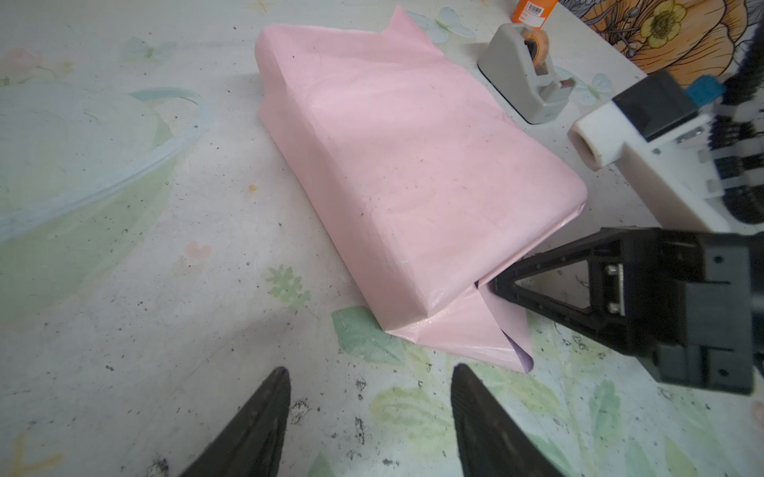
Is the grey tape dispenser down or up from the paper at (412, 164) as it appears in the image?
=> Up.
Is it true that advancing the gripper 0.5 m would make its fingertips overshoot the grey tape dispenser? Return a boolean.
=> True
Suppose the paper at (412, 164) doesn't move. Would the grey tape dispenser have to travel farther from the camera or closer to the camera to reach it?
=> Closer.
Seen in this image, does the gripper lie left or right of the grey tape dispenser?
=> Left.
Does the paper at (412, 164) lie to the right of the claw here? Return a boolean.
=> True
